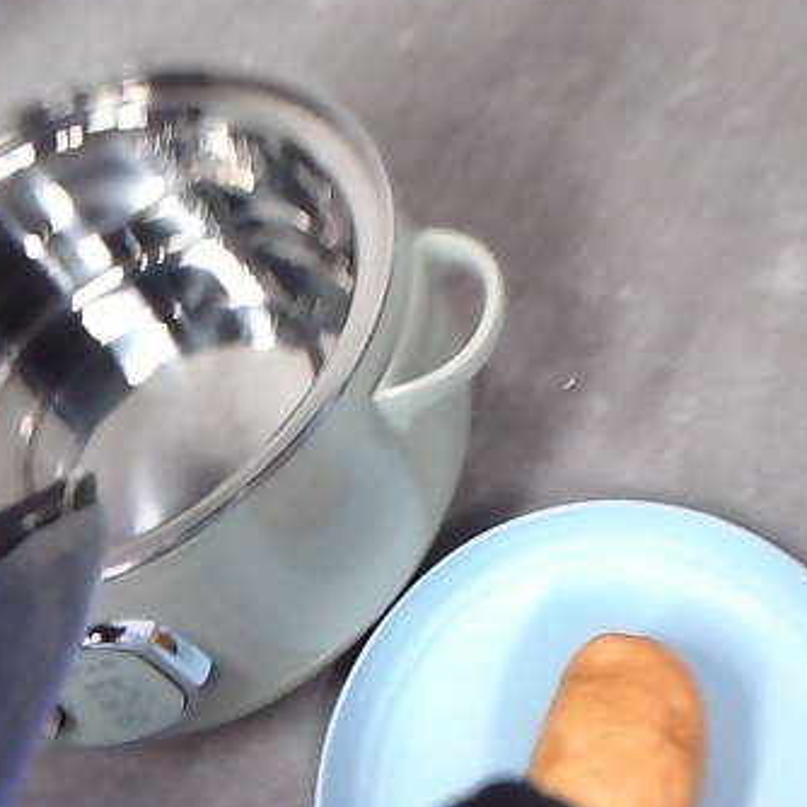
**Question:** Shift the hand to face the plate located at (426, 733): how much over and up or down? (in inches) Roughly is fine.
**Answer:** 1 in to the left / 9 in down

